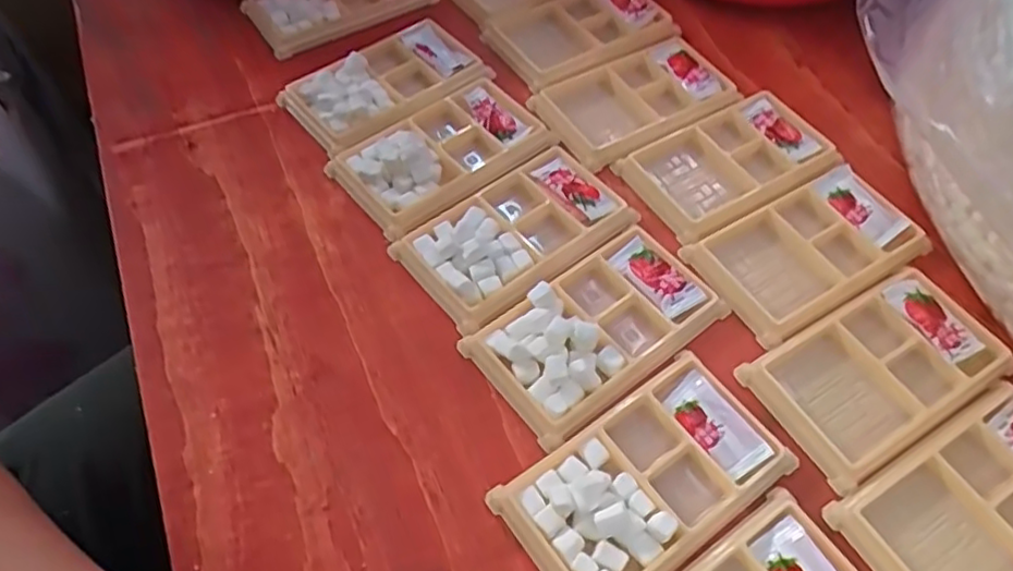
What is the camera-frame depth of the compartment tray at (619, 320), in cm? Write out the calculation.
Edge pixels: (504, 397), (680, 261)
True span across the line of sight ≈ 12.3 cm
Span in the image = √((680 - 504)² + (397 - 261)²) = 222 px
Focal length ≈ 690 px
Depth = focal length · true span / span in the image = 690 · 12.3 / 222 = 38.2 cm
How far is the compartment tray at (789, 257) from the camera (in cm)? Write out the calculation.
Edge pixels: (720, 297), (883, 196)
True span across the line of sight ≈ 11.8 cm
Span in the image = √((883 - 720)² + (297 - 196)²) = 192 px
Depth = focal length · true span / span in the image = 690 · 11.8 / 192 = 42.4 cm
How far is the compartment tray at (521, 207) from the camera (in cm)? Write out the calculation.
Edge pixels: (427, 292), (595, 177)
True span across the line of sight ≈ 12.5 cm
Span in the image = √((595 - 427)² + (292 - 177)²) = 204 px
Depth = focal length · true span / span in the image = 690 · 12.5 / 204 = 42.3 cm
